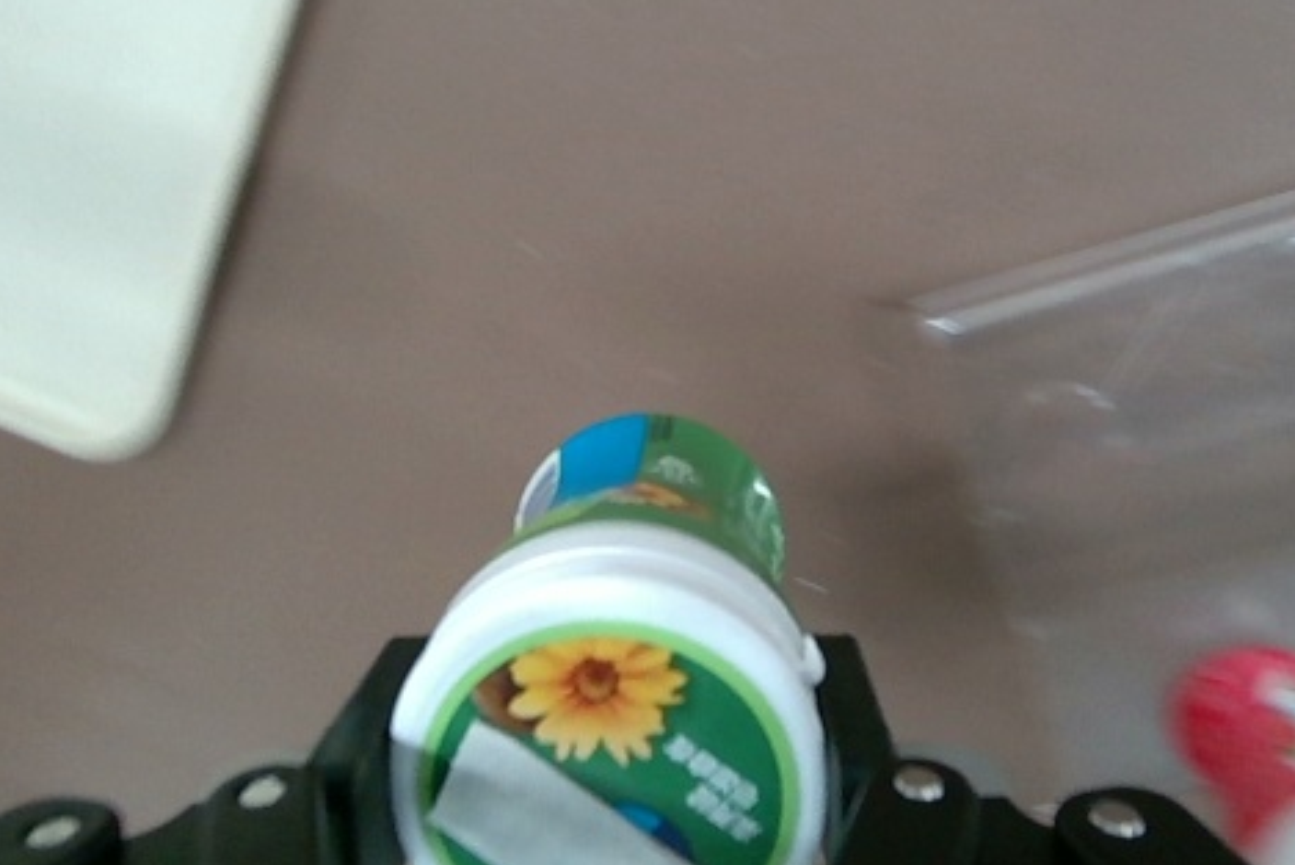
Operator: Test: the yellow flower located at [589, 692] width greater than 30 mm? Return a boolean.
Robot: False
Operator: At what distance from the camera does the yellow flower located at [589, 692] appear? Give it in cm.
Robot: It's 12.6 cm away.
